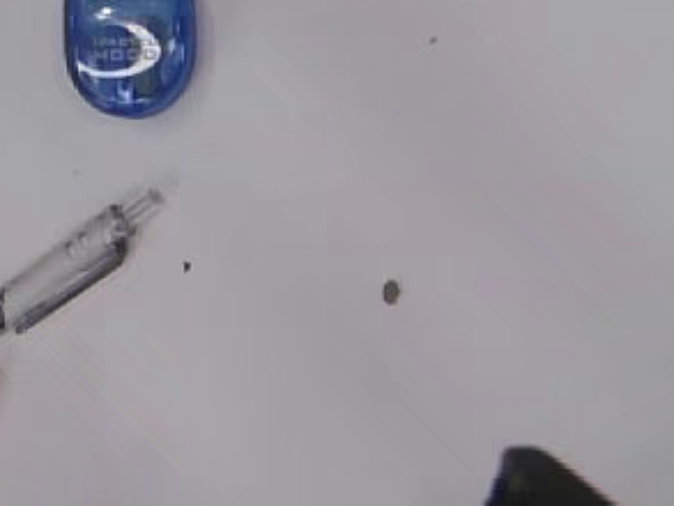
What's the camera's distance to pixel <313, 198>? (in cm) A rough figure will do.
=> 33 centimetres
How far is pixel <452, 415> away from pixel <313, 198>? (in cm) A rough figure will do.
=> 7 centimetres
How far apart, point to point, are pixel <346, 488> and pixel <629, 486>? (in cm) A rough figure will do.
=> 8 centimetres
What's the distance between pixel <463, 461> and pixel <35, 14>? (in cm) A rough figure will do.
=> 18 centimetres
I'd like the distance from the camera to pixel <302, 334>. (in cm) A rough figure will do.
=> 33 centimetres
